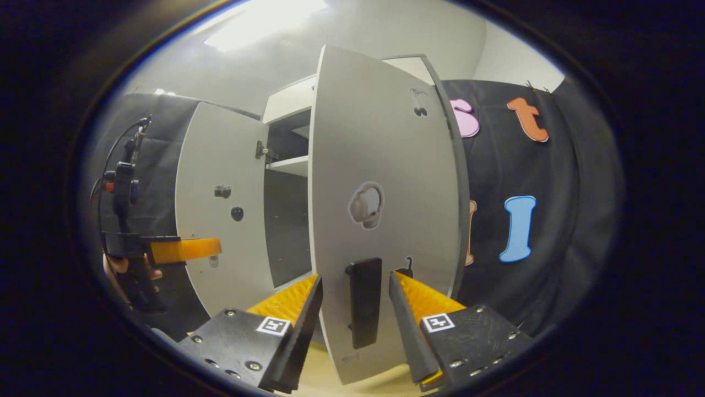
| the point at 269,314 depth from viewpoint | 7.6 cm |
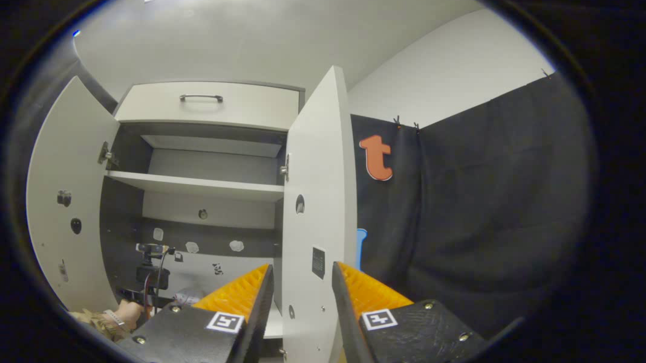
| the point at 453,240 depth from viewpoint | 77.4 cm |
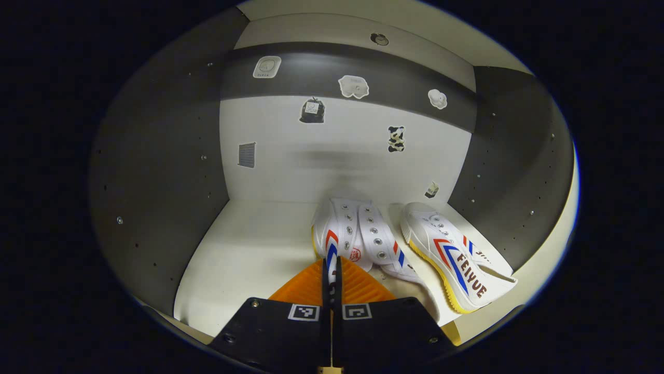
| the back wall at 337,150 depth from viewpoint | 25.0 cm |
